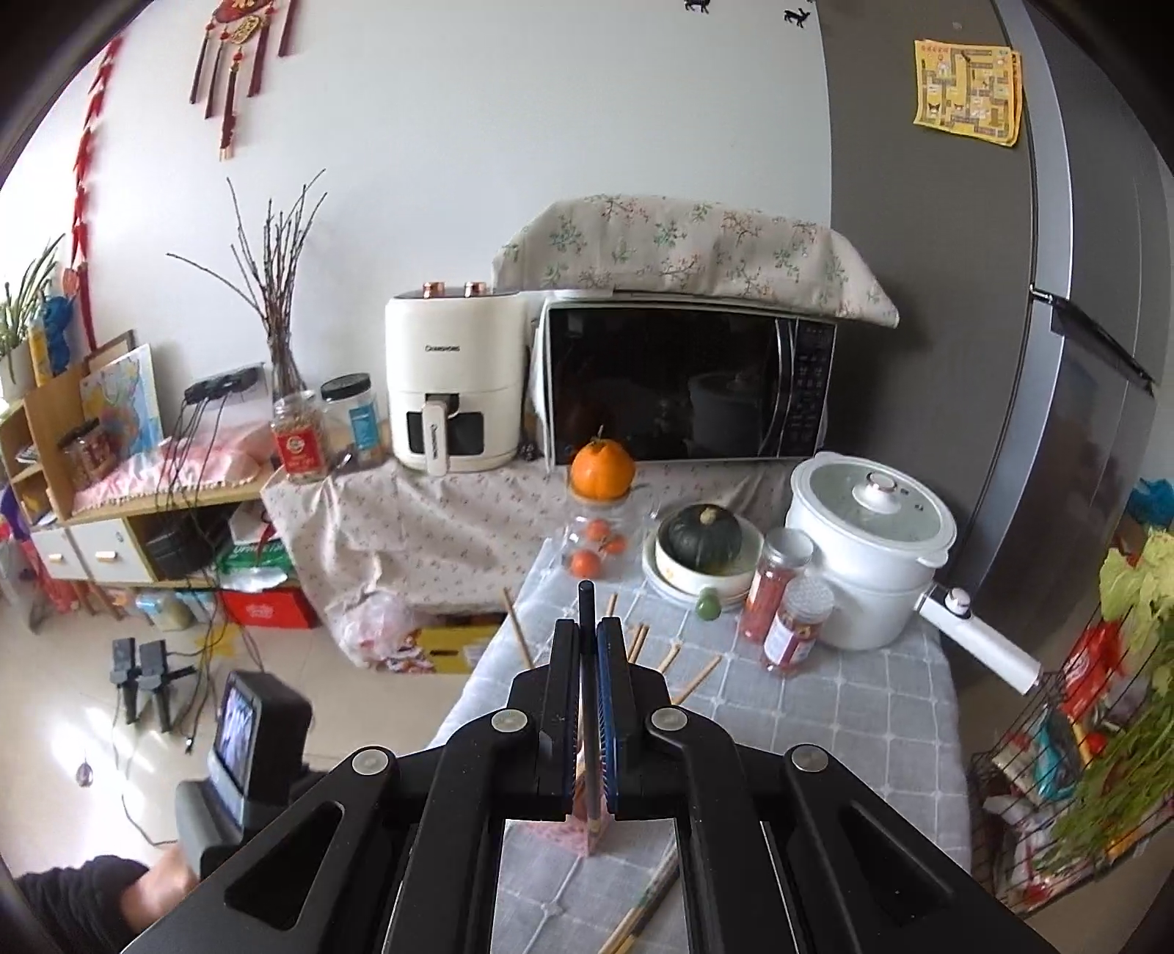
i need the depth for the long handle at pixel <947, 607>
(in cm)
Approximately 41.5 cm.
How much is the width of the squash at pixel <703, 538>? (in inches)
About 4.1 in across.
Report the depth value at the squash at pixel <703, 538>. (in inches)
About 22.4 in from the camera.
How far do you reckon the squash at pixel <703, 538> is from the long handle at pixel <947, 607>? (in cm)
That's roughly 33.7 cm.
